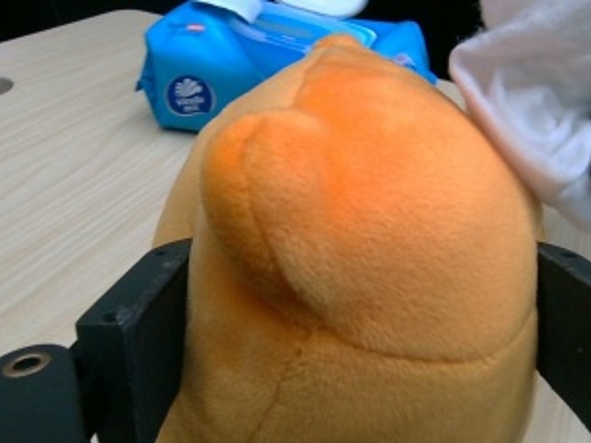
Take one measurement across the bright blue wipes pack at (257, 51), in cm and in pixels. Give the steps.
Real span ~ 21.0 cm
Edges: (140, 76), (406, 21)
Span in the image = sqrt((406 - 140)**2 + (76 - 21)**2) = 272 px
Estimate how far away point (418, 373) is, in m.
0.064
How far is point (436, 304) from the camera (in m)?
0.064
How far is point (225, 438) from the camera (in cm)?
7.1
